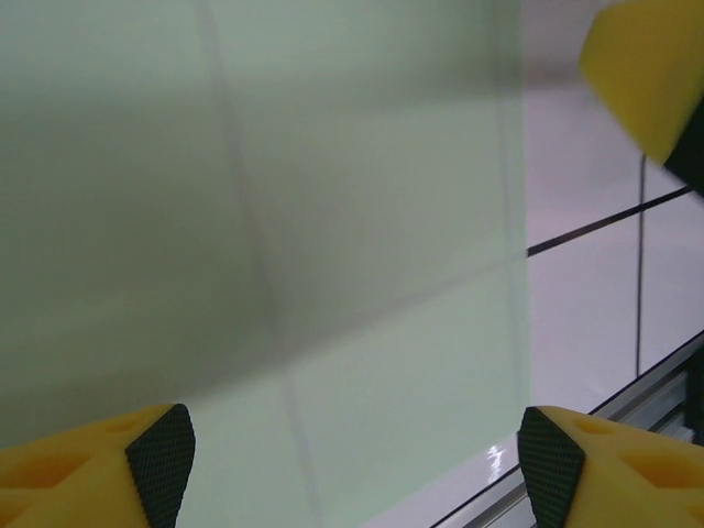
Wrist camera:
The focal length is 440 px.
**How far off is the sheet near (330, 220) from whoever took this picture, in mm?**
130 mm

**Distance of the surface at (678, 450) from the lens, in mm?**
69 mm

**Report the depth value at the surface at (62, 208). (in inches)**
3.8 in

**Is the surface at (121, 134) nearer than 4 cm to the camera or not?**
No

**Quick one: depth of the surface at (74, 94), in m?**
0.094 m

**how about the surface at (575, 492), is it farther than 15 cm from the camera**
No

